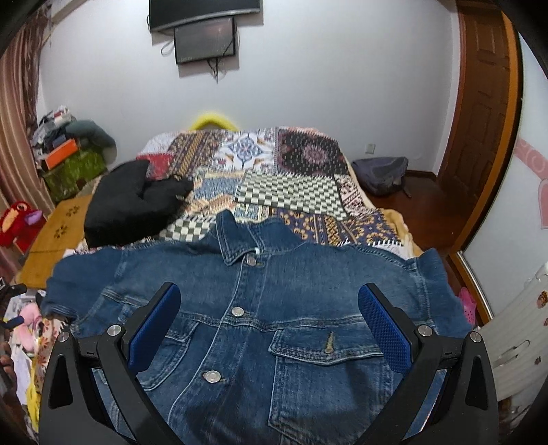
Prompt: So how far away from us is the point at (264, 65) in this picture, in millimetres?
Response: Looks like 1081 millimetres.

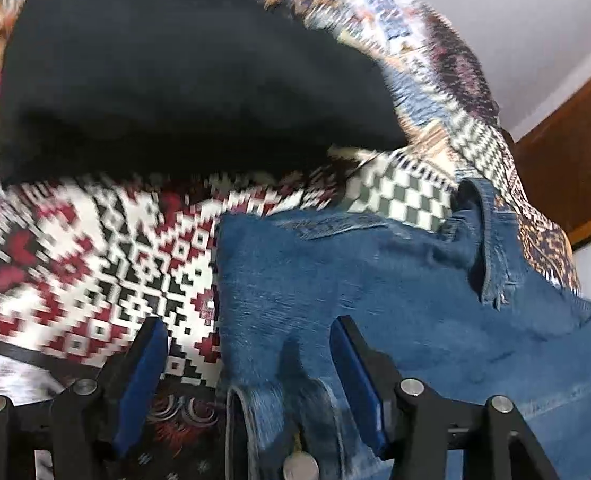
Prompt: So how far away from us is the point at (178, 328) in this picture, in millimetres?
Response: Looks like 156 millimetres.

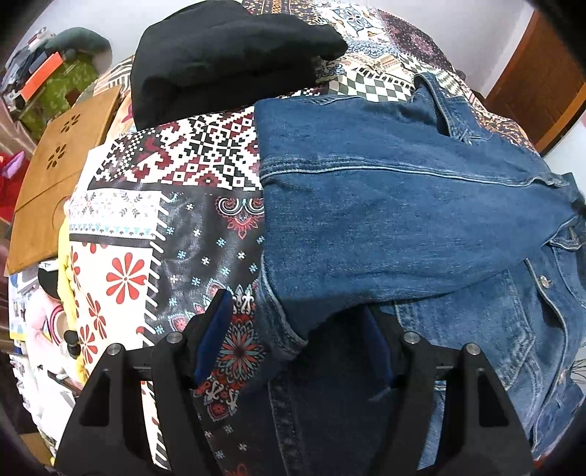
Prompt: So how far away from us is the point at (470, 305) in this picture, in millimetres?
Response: Looks like 114 millimetres.

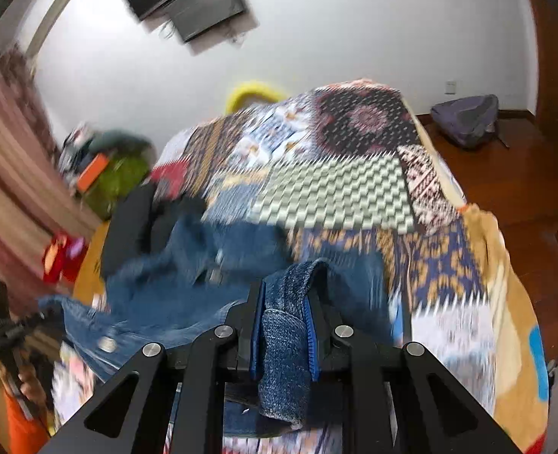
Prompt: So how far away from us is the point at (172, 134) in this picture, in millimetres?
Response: Looks like 1453 millimetres.

